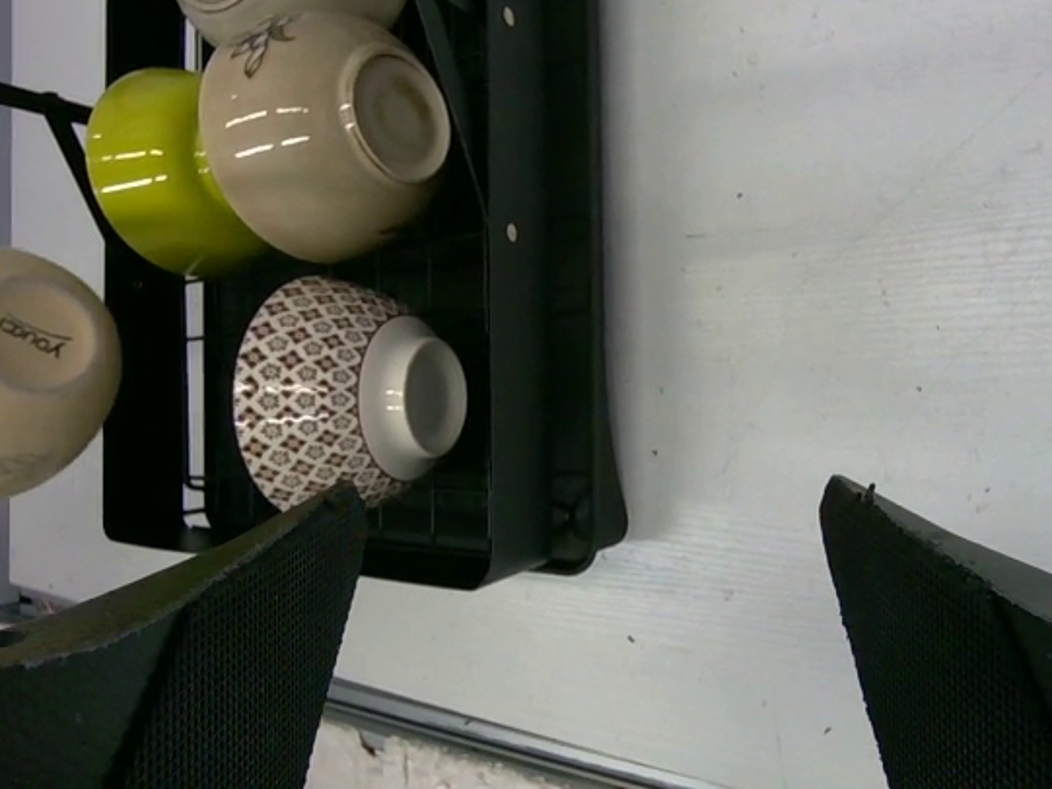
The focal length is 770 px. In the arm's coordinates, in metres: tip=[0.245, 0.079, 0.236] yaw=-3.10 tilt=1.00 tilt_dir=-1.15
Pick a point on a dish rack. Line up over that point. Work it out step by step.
Dish rack: pixel (500, 265)
Going straight down, the gripper lands at: (849, 435)
Offset right in the picture ~ -0.119 m
Offset up in the picture ~ 0.072 m
Picture right, in the arm's axes = (cos(yaw), sin(yaw)) = (cos(-3.10), sin(-3.10)) = (-0.999, -0.042)
Picture up, in the arm's axes = (-sin(yaw), cos(yaw)) = (0.042, -0.999)
Move = offset right * picture right + offset up * picture up = -0.119 * (-0.999, -0.042) + 0.072 * (0.042, -0.999) = (0.122, -0.067) m
New position = tip + move = (0.245, 0.079) + (0.122, -0.067) = (0.367, 0.012) m
Length of the move = sqrt(0.122**2 + (-0.067)**2) = 0.139 m
Lined up before moving (within 0.02 m)? 0.139 >= 0.02, so no
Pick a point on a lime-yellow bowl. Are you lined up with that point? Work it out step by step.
Lime-yellow bowl: pixel (150, 177)
Going straight down, the gripper lands at: (849, 435)
Offset right in the picture ~ -0.293 m
Offset up in the picture ~ 0.123 m
Picture right, in the arm's axes = (cos(yaw), sin(yaw)) = (cos(-3.10), sin(-3.10)) = (-0.999, -0.042)
Picture up, in the arm's axes = (-sin(yaw), cos(yaw)) = (0.042, -0.999)
Move = offset right * picture right + offset up * picture up = -0.293 * (-0.999, -0.042) + 0.123 * (0.042, -0.999) = (0.298, -0.111) m
New position = tip + move = (0.245, 0.079) + (0.298, -0.111) = (0.543, -0.032) m
Length of the move = sqrt(0.298**2 + (-0.111)**2) = 0.318 m
Lined up (within 0.02 m)? 0.318 >= 0.02, so no
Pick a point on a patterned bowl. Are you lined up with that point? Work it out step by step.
Patterned bowl: pixel (349, 391)
Going straight down, the gripper lands at: (849, 435)
Offset right in the picture ~ -0.168 m
Offset up in the picture ~ 0.019 m
Picture right, in the arm's axes = (cos(yaw), sin(yaw)) = (cos(-3.10), sin(-3.10)) = (-0.999, -0.042)
Picture up, in the arm's axes = (-sin(yaw), cos(yaw)) = (0.042, -0.999)
Move = offset right * picture right + offset up * picture up = -0.168 * (-0.999, -0.042) + 0.019 * (0.042, -0.999) = (0.169, -0.012) m
New position = tip + move = (0.245, 0.079) + (0.169, -0.012) = (0.414, 0.067) m
Length of the move = sqrt(0.169**2 + (-0.012)**2) = 0.169 m
Lined up (within 0.02 m)? 0.169 >= 0.02, so no
